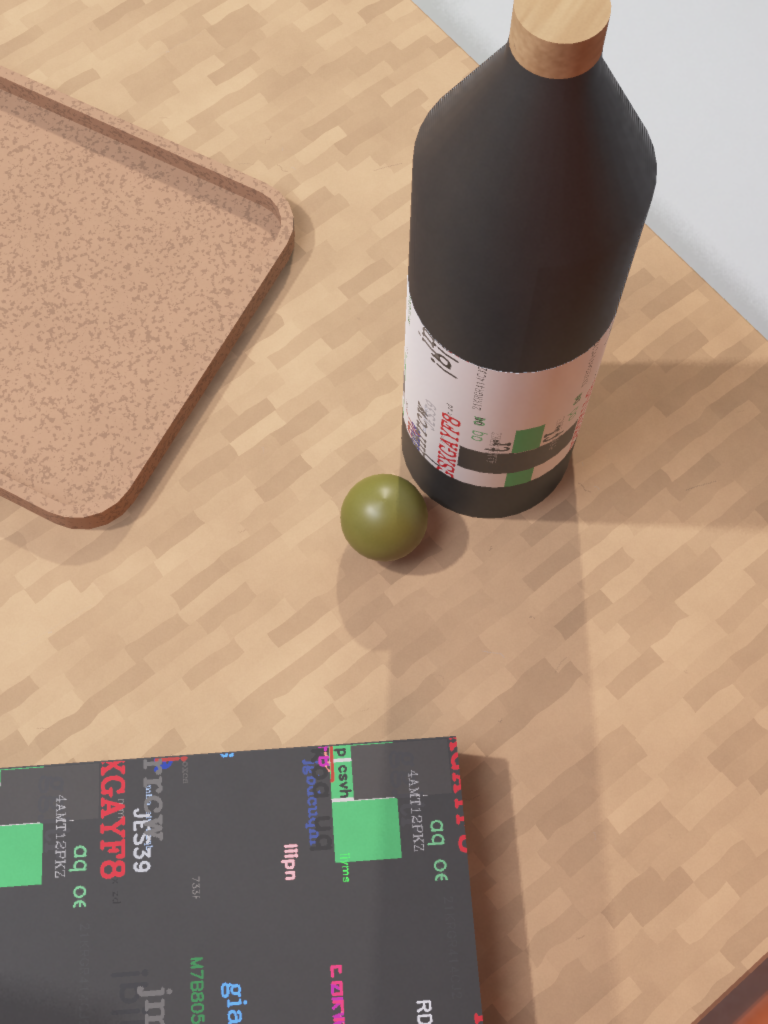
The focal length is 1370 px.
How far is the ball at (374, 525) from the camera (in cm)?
66.1
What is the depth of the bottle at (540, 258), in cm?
51.8
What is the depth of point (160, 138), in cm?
75.9
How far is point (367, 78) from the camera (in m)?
0.795
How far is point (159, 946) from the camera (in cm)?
57.8
